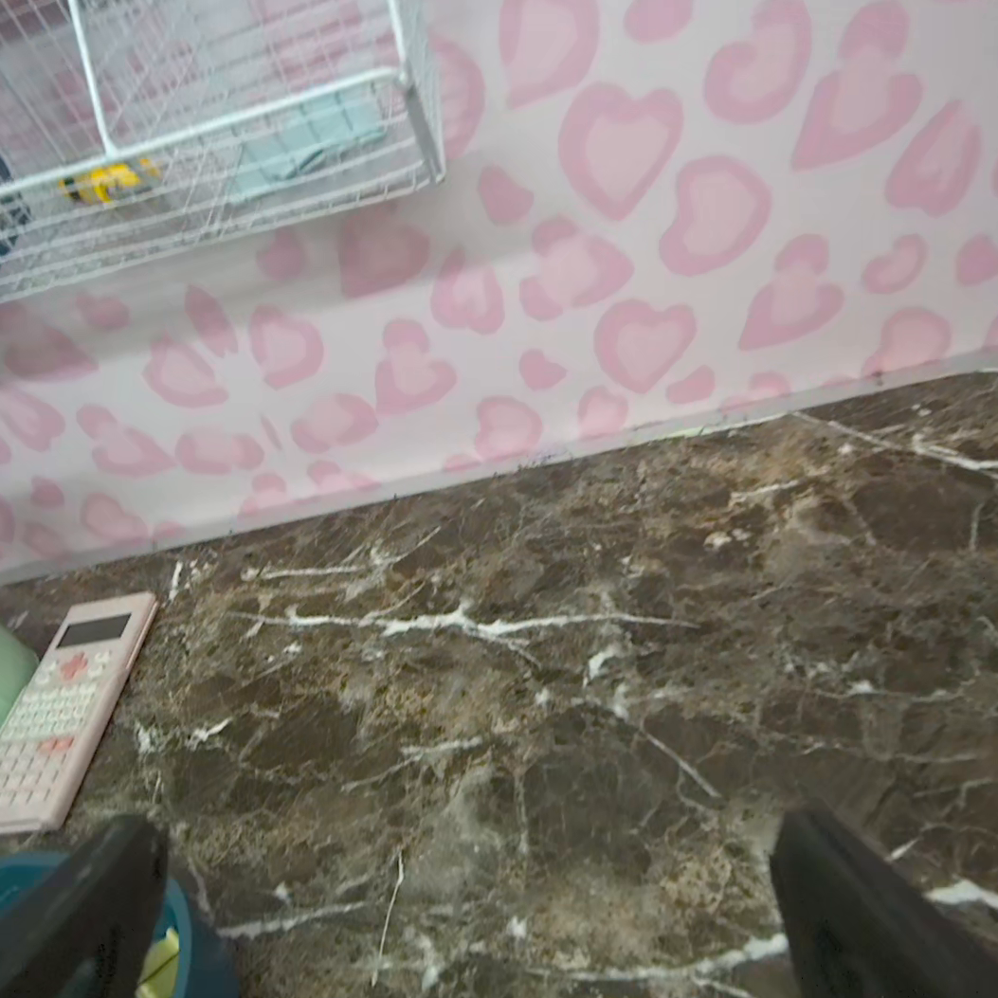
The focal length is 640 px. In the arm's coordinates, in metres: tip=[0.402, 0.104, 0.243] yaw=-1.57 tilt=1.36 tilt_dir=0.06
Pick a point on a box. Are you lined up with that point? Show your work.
Box: pixel (207, 960)
Going straight down, the gripper lands: below the picture
Gap right in the picture ≈ -0.168 m
Gap up in the picture ≈ 0.052 m
Picture right, in the arm's axes = (cos(yaw), sin(yaw)) = (cos(-1.57), sin(-1.57)) = (0.001, -1.000)
Picture up, in the arm's axes = (-sin(yaw), cos(yaw)) = (1.000, 0.001)
Move = gap right × picture right + gap up × picture up = -0.168 × (0.001, -1.000) + 0.052 × (1.000, 0.001) = (0.052, 0.168) m
New position = tip + move = (0.402, 0.104) + (0.052, 0.168) = (0.454, 0.272) m
Distance to move = √(0.052² + 0.168²) = 0.176 m
Lined up (within 0.02 m)? 0.176 ≥ 0.02, so no
